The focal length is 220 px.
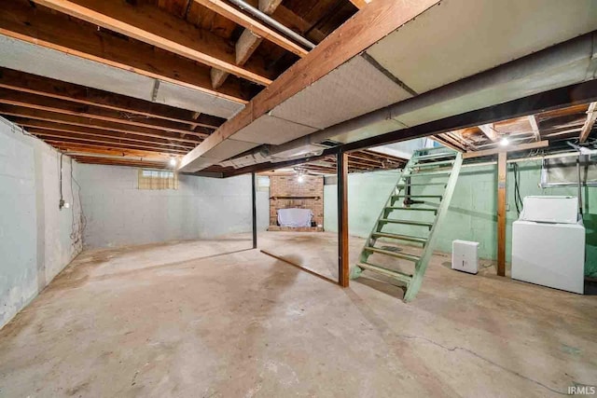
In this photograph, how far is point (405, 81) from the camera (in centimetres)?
125

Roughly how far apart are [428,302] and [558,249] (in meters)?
1.85

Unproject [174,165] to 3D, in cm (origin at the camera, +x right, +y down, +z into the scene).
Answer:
(-295, -80, 521)

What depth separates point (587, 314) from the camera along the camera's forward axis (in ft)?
6.96

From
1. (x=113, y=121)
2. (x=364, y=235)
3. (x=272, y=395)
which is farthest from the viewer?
(x=364, y=235)

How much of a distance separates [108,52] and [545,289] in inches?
191

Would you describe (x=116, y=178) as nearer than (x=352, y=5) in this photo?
No

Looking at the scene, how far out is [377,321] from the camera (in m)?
2.05

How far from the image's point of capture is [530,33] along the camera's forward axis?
873 mm

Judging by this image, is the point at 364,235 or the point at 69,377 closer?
the point at 69,377

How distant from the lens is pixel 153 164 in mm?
5172

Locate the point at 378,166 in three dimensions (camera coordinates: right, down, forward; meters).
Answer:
(2.15, -0.88, 5.89)

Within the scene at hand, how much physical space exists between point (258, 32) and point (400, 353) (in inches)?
89.4

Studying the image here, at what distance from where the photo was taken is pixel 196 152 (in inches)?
138

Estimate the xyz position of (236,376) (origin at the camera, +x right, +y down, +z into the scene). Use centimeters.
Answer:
(-41, 117, 144)

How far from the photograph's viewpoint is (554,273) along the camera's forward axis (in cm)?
271

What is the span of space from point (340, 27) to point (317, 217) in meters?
6.90

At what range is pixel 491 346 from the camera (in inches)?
66.8

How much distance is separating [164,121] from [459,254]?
454cm

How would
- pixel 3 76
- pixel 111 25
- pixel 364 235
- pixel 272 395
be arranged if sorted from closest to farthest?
pixel 111 25 < pixel 272 395 < pixel 3 76 < pixel 364 235

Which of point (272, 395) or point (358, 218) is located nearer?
point (272, 395)

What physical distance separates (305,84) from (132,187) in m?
5.85

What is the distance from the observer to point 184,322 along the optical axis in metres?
2.06
